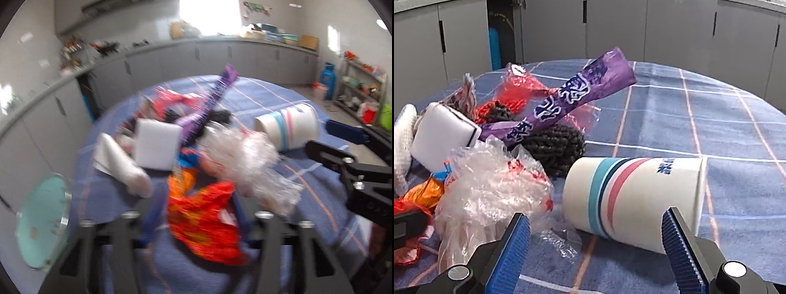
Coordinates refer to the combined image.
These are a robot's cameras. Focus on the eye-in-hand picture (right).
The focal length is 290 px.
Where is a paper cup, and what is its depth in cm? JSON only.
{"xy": [635, 202], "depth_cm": 16.1}
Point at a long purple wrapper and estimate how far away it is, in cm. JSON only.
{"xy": [569, 99], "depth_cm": 26.0}
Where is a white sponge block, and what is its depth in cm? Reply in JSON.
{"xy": [444, 141], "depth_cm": 23.1}
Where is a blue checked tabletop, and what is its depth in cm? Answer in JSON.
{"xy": [761, 164], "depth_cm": 26.8}
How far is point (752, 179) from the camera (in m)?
0.248
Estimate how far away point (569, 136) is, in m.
0.255
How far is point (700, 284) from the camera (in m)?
0.072
